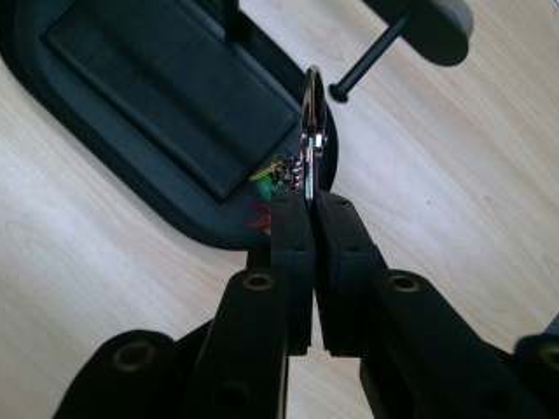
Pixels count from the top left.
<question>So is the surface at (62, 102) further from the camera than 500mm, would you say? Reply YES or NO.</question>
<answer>NO</answer>
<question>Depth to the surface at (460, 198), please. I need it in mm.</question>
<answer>Roughly 332mm</answer>
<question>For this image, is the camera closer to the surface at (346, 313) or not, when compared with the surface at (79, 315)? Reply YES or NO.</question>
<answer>YES</answer>
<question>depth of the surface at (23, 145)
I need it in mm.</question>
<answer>Roughly 300mm</answer>
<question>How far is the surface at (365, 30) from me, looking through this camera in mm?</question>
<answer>Roughly 323mm</answer>
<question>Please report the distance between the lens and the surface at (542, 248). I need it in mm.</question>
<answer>Roughly 339mm</answer>
